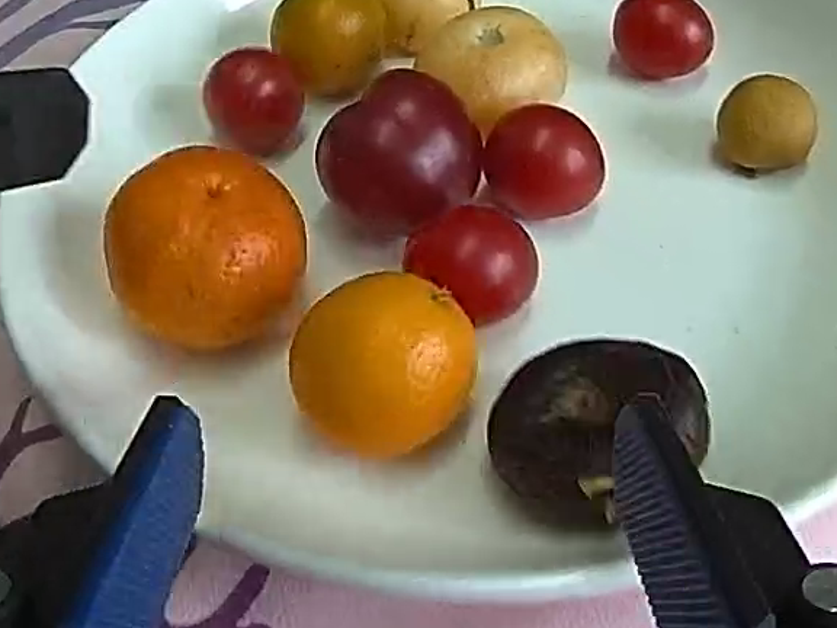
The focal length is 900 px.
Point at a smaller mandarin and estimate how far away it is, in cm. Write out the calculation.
Location: (381, 365)
Edge pixels: (316, 433), (451, 298)
Apparent size = sqrt((451 - 316)**2 + (433 - 298)**2) = 191 px
Real size ~ 3.8 cm
Distance = focal length * real size / apparent size = 900 * 3.8 / 191 = 17.9 cm
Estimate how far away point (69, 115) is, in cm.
13.8
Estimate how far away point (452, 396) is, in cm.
16.8
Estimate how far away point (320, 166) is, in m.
0.221
